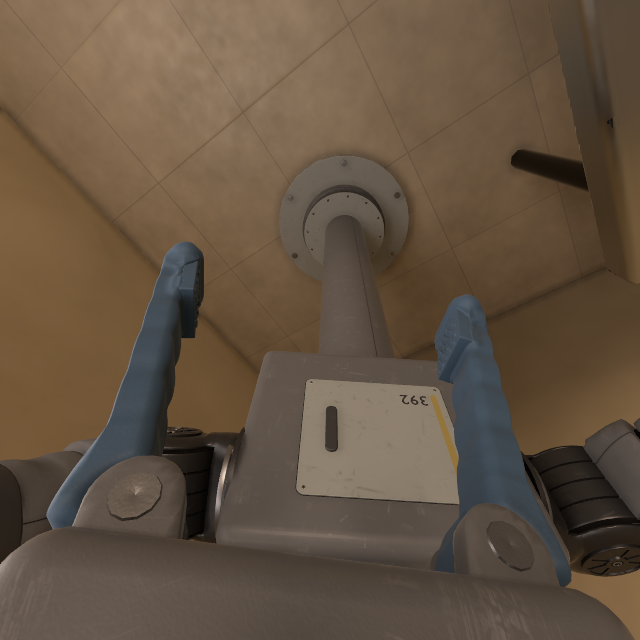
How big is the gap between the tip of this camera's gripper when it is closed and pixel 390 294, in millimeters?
1478

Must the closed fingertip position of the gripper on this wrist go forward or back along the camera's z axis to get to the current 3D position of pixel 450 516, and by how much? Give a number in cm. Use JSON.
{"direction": "forward", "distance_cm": 13.3}

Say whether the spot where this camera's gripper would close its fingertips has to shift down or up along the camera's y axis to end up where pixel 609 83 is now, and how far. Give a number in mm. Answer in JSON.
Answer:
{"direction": "up", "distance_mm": 360}

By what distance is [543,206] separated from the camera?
1.373 meters

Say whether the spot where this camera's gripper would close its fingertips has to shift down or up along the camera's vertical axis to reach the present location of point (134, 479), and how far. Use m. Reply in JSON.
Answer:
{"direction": "down", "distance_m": 0.044}

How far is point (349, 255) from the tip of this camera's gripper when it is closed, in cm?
77.2

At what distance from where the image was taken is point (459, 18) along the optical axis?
1.073 meters

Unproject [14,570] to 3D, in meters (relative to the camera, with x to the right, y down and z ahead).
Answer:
(-0.041, 0.033, 0.044)

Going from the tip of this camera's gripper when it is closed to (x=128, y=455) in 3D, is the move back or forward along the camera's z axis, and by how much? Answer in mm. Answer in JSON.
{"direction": "back", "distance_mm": 103}

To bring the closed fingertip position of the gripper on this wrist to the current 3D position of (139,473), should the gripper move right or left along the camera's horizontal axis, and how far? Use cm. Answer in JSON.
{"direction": "left", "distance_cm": 3.9}

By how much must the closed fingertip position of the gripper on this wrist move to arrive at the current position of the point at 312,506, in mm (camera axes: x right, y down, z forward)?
(-10, 186, 133)

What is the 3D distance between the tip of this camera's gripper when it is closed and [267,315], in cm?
154.4

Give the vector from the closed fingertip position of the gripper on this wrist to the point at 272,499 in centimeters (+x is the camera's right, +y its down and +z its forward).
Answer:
(-4.8, 18.1, 13.7)

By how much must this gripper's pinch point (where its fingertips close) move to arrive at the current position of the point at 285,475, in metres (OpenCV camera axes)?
(-0.038, 0.168, 0.158)

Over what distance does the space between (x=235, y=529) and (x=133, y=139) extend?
58.14 inches

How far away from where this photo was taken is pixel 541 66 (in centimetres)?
113.2

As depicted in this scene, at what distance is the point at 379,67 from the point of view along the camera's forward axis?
45.14 inches

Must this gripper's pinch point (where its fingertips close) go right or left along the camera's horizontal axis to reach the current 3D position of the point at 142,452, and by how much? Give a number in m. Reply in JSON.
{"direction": "left", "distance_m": 0.043}

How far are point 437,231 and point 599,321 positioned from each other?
2.374 ft

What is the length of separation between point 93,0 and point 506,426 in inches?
64.63
